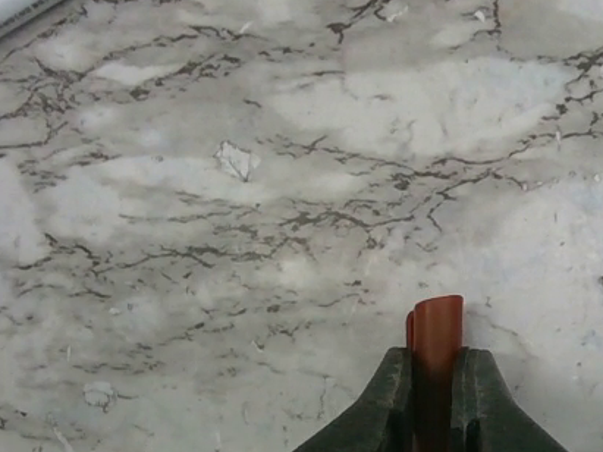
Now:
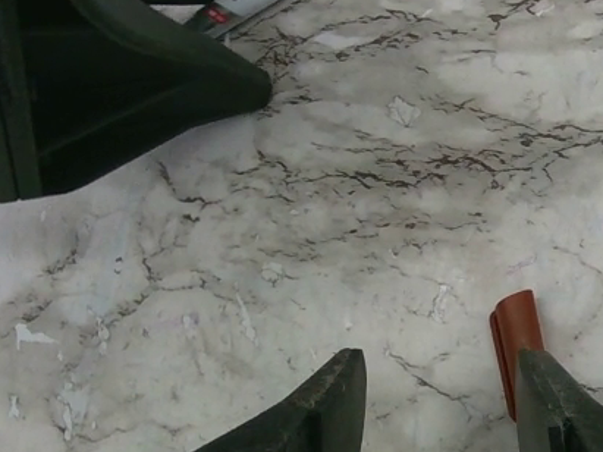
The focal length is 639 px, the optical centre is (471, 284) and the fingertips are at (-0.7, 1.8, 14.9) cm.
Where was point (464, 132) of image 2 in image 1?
[321, 181]
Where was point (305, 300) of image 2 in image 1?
[152, 422]
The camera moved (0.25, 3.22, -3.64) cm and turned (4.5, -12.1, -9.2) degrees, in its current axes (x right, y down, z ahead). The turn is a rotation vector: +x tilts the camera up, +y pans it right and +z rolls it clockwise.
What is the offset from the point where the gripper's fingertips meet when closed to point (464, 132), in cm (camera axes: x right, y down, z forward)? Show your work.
Same point in image 1: (321, 181)
Lens distortion: small
With the camera's turn undone = (321, 181) rotated by (-4.5, 12.1, 9.2) degrees = (473, 223)
Disparity in y = 223 − 132 = 91 px
Pixels from centre = 223 − 284 = -61 px
Depth = (focal length × move down − pixels from centre × move ahead) / disparity = (639 × 3.22 − (-61) × (-3.64)) / 91 = (2057.58 − 222.04) / 91 = 1835.54 / 91 = 20.2 cm
Right of the camera = (x − centre x) × depth / focal length = (464 − 471) × 20.2 / 639 = -0.2 cm
Down from the camera = (y − centre y) × depth / focal length = (132 − 284) × 20.2 / 639 = -4.8 cm
Offset = (right, down, depth) − fingertips = (-0.2, -4.8, 20.2) − (-0.7, 1.8, 14.9) = (0.5, -6.6, 5.3) cm
If I closed now, would that point be between the fingertips? no
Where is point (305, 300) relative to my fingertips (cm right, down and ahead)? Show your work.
Same point in image 1: (152, 422)
Lens distortion: small
With the camera's turn undone = (152, 422) rotated by (-4.5, 12.1, 9.2) degrees = (282, 423)
Disparity in y = 423 − 300 = 123 px
Pixels from centre = 423 − 284 = 139 px
Depth = (focal length × move down − pixels from centre × move ahead) / disparity = (639 × 3.22 − 139 × (-3.64)) / 123 = (2057.58 − (-505.96)) / 123 = 2563.54 / 123 = 20.8 cm
Right of the camera = (x − centre x) × depth / focal length = (305 − 471) × 20.8 / 639 = -5.4 cm
Down from the camera = (y − centre y) × depth / focal length = (300 − 284) × 20.8 / 639 = 0.5 cm
Offset = (right, down, depth) − fingertips = (-5.4, 0.5, 20.8) − (-0.7, 1.8, 14.9) = (-4.7, -1.3, 5.9) cm
If I closed now, would that point be between the fingertips? no
